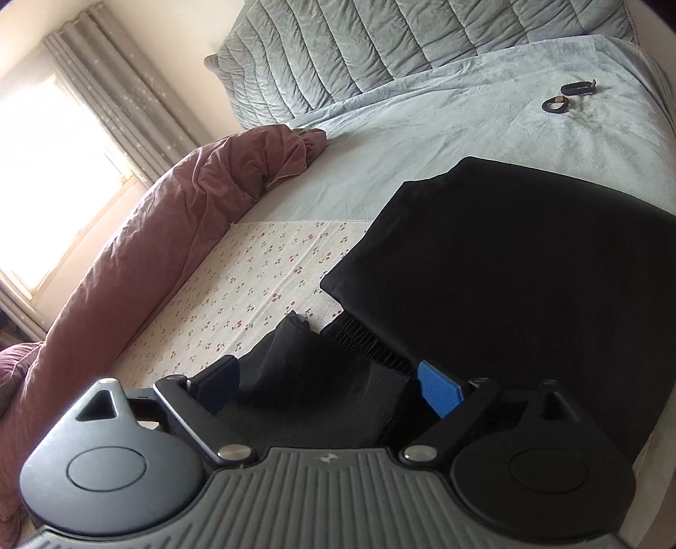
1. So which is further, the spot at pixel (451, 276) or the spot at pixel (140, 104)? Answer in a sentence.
In this photo, of the spot at pixel (451, 276) and the spot at pixel (140, 104), the more distant one is the spot at pixel (140, 104).
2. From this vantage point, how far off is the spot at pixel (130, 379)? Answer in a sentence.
By my estimate, the spot at pixel (130, 379) is 48.9 centimetres from the camera.
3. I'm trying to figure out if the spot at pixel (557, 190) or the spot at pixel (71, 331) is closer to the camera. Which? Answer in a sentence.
In this photo, of the spot at pixel (557, 190) and the spot at pixel (71, 331), the one closer to the camera is the spot at pixel (557, 190).
